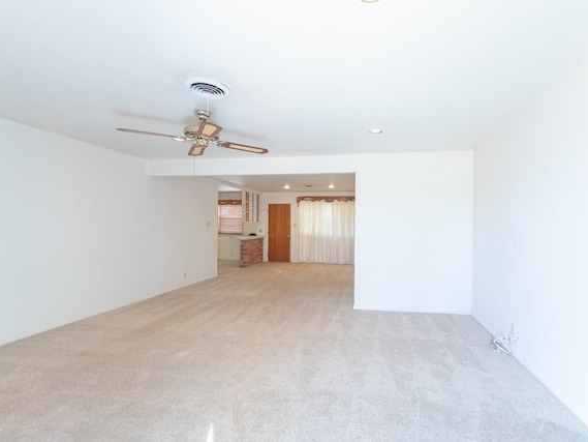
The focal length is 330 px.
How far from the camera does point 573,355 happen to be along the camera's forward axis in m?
2.21

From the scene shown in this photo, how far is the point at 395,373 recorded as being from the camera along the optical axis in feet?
9.12

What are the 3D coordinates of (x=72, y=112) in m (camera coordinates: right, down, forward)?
(-2.10, -1.03, 3.12)

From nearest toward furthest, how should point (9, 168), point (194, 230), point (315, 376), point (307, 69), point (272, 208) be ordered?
point (307, 69) → point (315, 376) → point (9, 168) → point (194, 230) → point (272, 208)

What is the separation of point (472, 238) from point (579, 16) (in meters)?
3.37

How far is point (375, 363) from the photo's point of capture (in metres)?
2.95

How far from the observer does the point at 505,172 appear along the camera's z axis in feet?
11.1

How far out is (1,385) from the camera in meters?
2.55

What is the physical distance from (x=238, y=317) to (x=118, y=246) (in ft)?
7.07

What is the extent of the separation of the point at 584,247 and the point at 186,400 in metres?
2.90

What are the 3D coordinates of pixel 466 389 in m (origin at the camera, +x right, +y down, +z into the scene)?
(1.32, 1.29, 2.50)

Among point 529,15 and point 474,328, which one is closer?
point 529,15

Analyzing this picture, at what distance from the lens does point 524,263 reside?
9.67ft

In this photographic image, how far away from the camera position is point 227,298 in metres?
5.42

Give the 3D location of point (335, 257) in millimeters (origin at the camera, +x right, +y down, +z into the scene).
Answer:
(1279, 1120, 10087)

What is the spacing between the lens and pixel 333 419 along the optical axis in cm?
213

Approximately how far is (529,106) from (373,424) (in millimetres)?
2876

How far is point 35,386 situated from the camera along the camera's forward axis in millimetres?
2535

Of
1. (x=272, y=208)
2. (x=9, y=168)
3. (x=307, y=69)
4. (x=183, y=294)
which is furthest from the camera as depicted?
(x=272, y=208)

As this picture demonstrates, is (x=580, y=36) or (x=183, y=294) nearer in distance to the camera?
(x=580, y=36)

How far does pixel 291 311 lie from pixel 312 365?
181 centimetres

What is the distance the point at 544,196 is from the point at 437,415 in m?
1.88

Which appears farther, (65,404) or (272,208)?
(272,208)
